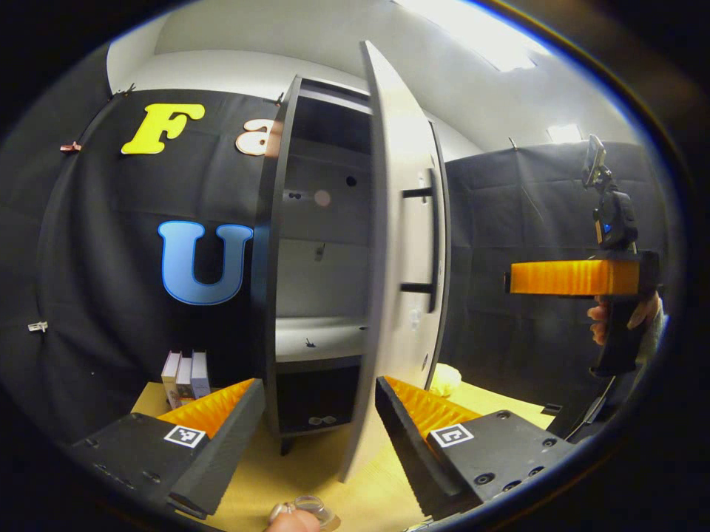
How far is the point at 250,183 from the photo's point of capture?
2.417 ft

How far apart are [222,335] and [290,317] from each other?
11.17 inches

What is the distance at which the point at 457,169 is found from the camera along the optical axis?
4.515ft

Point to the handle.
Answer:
(434, 243)

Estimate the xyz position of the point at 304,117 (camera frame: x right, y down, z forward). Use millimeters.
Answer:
(-111, -436, 485)

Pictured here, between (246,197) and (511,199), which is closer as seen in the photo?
(246,197)

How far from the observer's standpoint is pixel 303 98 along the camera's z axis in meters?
0.391

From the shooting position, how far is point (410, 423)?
84 millimetres

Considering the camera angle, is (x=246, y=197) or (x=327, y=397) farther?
(x=246, y=197)

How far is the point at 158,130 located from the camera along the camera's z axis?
502 millimetres

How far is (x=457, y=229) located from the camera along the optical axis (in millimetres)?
1405

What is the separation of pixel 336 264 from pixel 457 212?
3.572ft

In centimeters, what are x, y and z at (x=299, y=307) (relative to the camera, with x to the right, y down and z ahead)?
(-15.4, 13.5, 64.5)

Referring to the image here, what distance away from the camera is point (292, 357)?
1.130 feet

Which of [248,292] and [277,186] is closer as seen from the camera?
[277,186]

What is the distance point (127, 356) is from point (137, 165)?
771mm

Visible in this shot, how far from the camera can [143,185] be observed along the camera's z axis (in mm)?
506

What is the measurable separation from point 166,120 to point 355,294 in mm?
1039
